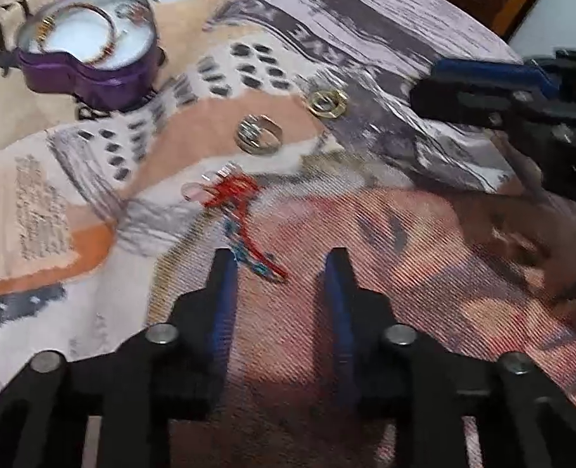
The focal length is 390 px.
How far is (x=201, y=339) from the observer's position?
0.083m

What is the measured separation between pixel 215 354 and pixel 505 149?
7.02 inches

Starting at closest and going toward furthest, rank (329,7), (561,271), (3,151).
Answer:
(561,271) < (3,151) < (329,7)

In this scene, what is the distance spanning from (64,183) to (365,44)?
0.704 feet

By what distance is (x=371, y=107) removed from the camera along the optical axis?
0.200 meters

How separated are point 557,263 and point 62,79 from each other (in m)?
0.281

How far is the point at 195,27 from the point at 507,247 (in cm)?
24.4

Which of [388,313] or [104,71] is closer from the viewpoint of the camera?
[388,313]

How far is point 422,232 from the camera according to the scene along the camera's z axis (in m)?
0.145

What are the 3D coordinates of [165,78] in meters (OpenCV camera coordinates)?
(-0.079, -0.097, 0.225)

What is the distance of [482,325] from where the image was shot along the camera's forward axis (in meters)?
0.122

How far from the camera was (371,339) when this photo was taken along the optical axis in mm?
80

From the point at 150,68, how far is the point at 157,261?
138 mm

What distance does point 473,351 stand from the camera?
117 millimetres

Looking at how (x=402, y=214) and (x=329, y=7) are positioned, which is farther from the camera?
(x=329, y=7)

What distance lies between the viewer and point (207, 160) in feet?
0.530

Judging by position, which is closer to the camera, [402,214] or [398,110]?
[402,214]

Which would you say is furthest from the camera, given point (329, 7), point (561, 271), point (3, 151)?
point (329, 7)

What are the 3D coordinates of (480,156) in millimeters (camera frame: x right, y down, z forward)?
(100, -37, 181)

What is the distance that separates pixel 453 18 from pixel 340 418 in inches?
14.95

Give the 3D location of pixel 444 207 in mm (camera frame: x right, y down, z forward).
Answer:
(66, -9, 155)

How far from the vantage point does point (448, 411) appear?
0.185ft

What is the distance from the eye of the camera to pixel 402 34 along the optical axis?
11.19 inches
